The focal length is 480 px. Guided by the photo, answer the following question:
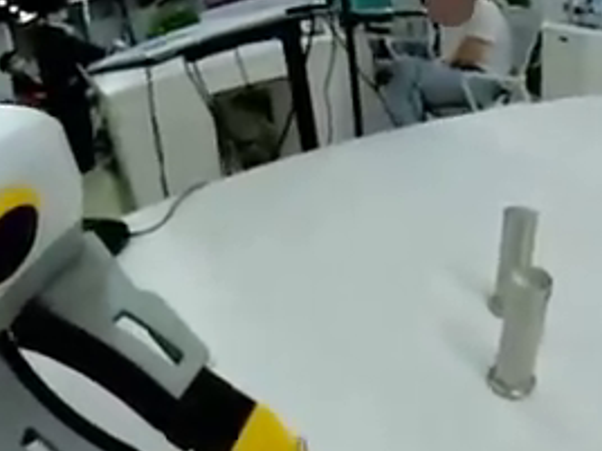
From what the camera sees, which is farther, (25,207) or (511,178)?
(511,178)

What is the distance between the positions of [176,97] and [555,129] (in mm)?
1662

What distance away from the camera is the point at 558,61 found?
2.826 m

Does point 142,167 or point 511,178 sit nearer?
point 511,178

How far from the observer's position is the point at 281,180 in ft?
1.655

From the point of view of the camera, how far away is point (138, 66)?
544mm

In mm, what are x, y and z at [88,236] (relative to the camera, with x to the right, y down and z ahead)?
(-72, 1, 152)

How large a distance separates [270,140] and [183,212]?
2086mm

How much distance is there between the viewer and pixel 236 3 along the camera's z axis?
0.735 m

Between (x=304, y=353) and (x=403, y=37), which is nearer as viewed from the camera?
(x=304, y=353)

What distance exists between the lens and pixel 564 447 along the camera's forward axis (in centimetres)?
17.5

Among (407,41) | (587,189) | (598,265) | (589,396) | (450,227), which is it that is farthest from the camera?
(407,41)

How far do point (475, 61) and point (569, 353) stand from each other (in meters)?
2.141

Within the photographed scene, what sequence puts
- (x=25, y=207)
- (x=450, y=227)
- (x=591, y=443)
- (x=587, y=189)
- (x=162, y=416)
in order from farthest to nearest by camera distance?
1. (x=587, y=189)
2. (x=450, y=227)
3. (x=591, y=443)
4. (x=162, y=416)
5. (x=25, y=207)

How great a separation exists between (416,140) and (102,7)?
525.3 centimetres

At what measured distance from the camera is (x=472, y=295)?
0.285 metres

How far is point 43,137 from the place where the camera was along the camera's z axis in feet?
0.317

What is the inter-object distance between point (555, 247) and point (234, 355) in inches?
9.63

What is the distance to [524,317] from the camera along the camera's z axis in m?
0.187

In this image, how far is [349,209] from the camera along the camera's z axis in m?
0.416

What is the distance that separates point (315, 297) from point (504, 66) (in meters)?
2.125

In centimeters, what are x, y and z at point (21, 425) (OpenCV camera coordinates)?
(-8.0, 5.2, 11.0)

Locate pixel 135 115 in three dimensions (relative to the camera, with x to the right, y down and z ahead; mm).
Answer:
(-704, -508, 1971)
